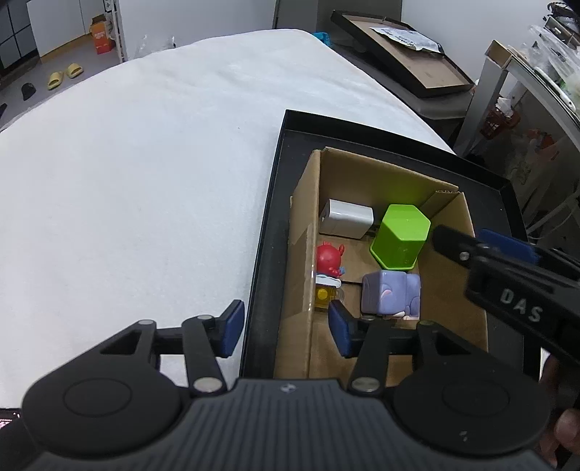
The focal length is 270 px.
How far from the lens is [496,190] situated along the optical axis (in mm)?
379

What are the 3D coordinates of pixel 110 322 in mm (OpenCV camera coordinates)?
(-171, 78, 214)

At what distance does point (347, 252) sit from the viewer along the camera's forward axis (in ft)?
0.90

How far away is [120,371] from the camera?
0.06 metres

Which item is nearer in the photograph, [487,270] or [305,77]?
[487,270]

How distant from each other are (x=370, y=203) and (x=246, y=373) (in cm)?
19.8

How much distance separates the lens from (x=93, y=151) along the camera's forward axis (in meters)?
0.30

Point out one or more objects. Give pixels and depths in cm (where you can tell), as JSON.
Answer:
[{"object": "open cardboard box", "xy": [311, 232], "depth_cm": 17.4}, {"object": "green hexagonal box", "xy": [400, 235], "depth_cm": 22.9}, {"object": "purple cube toy", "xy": [391, 293], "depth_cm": 21.9}, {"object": "white charger", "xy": [346, 219], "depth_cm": 25.3}, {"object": "black tray", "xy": [268, 232]}]

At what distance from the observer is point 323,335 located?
0.23 meters

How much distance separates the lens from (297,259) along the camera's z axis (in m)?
0.20

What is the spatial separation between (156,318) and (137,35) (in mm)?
1455

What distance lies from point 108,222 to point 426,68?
86.4cm

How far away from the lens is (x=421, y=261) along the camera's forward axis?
274 millimetres

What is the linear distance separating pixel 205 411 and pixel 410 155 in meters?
0.41

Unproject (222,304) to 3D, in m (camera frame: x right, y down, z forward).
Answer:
(-0.060, 0.058, 0.242)

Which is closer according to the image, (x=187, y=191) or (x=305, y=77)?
(x=187, y=191)

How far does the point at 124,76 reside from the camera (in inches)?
15.47
